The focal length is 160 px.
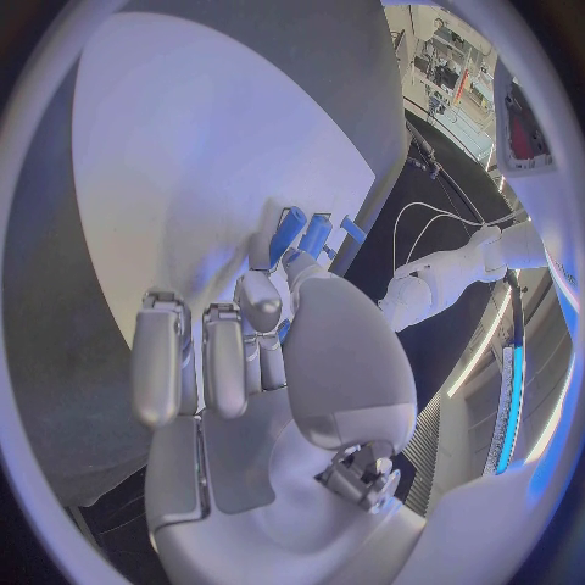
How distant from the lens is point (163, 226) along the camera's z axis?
0.066 meters

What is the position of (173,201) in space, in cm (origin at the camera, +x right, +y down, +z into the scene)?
(-5.4, -3.5, 6.4)

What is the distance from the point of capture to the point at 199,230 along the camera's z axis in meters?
0.084

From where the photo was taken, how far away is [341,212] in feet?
0.748

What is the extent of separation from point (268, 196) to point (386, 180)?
439mm

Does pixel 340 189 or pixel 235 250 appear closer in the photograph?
pixel 235 250

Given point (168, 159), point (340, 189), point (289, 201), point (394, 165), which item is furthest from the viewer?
point (394, 165)

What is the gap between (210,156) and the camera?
0.065 metres

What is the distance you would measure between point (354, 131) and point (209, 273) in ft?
0.604

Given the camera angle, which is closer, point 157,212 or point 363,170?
point 157,212

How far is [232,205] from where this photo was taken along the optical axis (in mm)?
92

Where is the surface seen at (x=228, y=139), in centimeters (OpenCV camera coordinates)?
(-2.9, -6.1, 6.6)

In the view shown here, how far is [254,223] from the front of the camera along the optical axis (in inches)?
4.53

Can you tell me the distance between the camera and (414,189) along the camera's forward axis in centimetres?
49.8

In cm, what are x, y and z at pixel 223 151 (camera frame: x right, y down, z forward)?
(-3.2, -5.7, 6.8)

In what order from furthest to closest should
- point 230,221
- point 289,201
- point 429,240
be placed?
point 429,240, point 289,201, point 230,221

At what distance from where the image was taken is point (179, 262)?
8.5 cm

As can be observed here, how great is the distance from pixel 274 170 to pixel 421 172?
742 mm

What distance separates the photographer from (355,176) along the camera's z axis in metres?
0.196

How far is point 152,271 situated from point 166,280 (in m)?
0.011

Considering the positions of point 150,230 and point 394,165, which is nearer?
point 150,230

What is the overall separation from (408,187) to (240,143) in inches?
29.19

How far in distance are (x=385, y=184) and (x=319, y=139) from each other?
401mm
